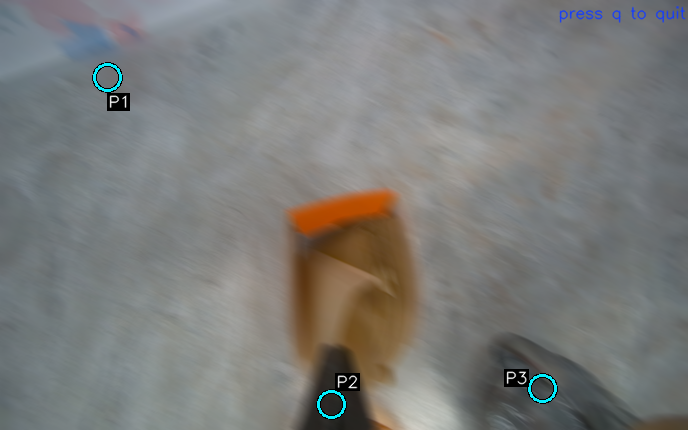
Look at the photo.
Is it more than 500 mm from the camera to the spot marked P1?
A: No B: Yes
A
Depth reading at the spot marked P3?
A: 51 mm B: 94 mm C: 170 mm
C
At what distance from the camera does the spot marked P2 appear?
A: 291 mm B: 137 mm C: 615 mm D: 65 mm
D
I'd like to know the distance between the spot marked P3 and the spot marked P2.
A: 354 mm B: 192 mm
B
